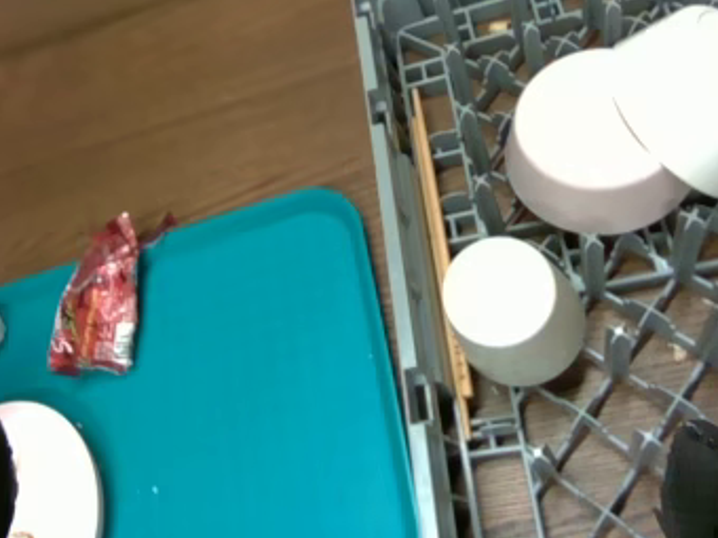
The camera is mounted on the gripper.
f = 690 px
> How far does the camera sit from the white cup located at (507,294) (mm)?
Approximately 339 millimetres
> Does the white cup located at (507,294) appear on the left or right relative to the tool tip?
Right
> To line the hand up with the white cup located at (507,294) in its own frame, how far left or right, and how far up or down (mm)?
83 millimetres to the right / 110 millimetres down
